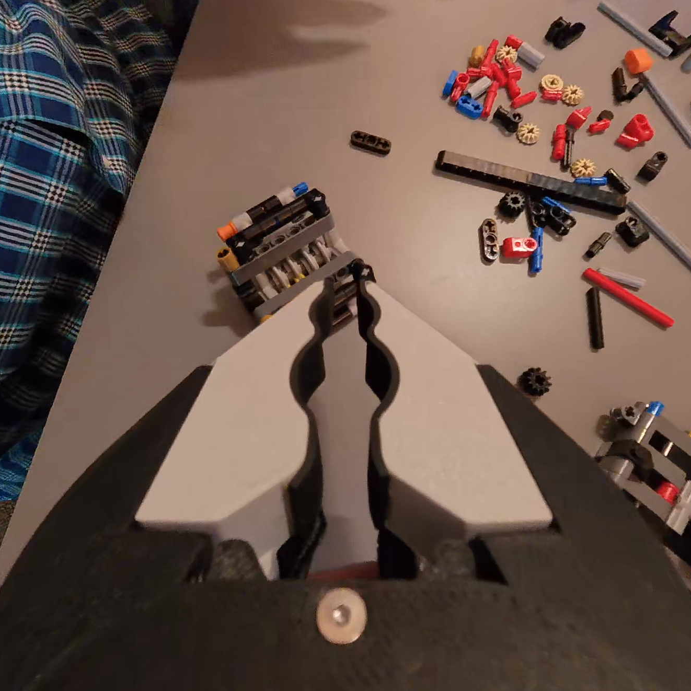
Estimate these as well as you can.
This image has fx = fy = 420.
**Question:** Tell me how far into the scene the spot at pixel (x=271, y=210) sits, measured from the camera. A rough figure will do. Answer in a sentence.
**Answer:** The spot at pixel (x=271, y=210) sits about 19 cm away.

**Question:** What is the true 3D distance from the spot at pixel (x=250, y=413) to the spot at pixel (x=219, y=299)? A rough figure will do. Tell me briefly.
**Answer:** Approximately 14 cm.

**Question:** Which is at less depth: the spot at pixel (x=250, y=413) or the spot at pixel (x=219, y=299)? Tell me briefly.
**Answer:** Closer: the spot at pixel (x=250, y=413)

**Question:** Estimate the extra distance from the camera to the spot at pixel (x=372, y=127) compared with the spot at pixel (x=619, y=428). A rough figure will do. Tell me briefly.
**Answer:** 4 cm.

**Question:** Depth ordering question: the spot at pixel (x=204, y=150) in front of the spot at pixel (x=276, y=459) relative to the camera? (Y/N)
**Answer:** N

**Question:** The spot at pixel (x=204, y=150) to the spot at pixel (x=276, y=459), how far? A rough figure will do. Tell me briefly.
**Answer:** ~21 cm

